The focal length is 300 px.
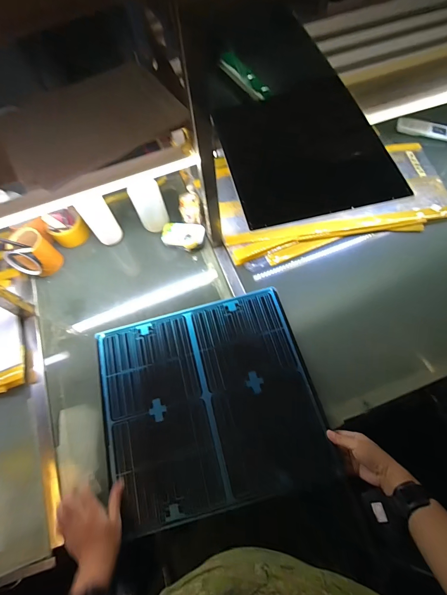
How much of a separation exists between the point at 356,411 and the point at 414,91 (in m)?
0.646

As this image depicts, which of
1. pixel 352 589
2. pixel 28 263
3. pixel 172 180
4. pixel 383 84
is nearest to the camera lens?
pixel 352 589

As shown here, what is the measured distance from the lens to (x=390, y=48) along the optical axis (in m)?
0.596

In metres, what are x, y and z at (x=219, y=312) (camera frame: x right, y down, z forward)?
(-0.011, 0.038, 0.725)

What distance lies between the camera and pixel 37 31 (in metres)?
1.212

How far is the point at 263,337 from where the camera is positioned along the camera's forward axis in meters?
0.698

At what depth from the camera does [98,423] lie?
2.065 feet

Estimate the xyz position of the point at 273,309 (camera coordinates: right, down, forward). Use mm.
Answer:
(120, 29, 720)

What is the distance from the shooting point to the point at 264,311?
28.41 inches

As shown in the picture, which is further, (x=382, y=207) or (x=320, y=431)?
(x=382, y=207)

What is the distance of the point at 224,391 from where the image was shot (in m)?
0.646

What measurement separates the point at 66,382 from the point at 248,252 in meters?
0.532

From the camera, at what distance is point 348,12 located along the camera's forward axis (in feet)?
2.200

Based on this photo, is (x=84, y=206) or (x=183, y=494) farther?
(x=84, y=206)

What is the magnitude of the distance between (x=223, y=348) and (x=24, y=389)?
0.449 m

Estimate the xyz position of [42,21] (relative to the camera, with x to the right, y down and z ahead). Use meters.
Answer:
(-0.738, -1.125, 1.213)

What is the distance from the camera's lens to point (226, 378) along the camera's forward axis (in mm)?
660

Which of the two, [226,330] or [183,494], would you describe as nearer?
[183,494]

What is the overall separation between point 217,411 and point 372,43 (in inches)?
32.65

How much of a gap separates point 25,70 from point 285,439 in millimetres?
1688

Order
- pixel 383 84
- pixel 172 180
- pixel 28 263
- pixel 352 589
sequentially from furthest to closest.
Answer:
1. pixel 172 180
2. pixel 28 263
3. pixel 383 84
4. pixel 352 589

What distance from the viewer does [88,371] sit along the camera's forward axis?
67.3 centimetres

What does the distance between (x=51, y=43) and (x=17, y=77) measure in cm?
21.7
